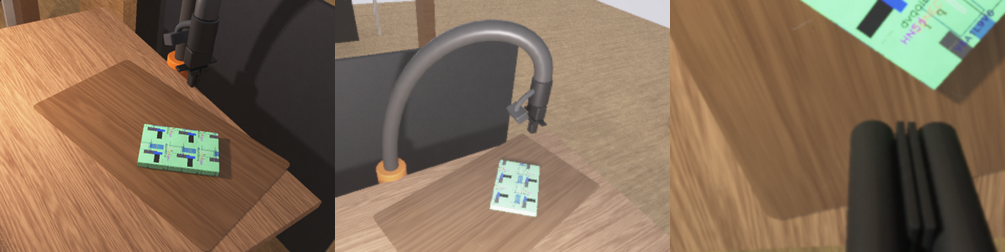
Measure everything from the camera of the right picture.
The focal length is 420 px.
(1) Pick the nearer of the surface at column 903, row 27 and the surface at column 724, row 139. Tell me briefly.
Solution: The surface at column 903, row 27 is in front.
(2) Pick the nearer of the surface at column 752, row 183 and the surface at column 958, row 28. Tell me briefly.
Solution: The surface at column 958, row 28 is in front.
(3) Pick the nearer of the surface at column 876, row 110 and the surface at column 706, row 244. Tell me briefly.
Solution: The surface at column 876, row 110 is in front.
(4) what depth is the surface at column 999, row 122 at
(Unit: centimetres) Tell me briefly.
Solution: The surface at column 999, row 122 sits about 35.1 centimetres away.
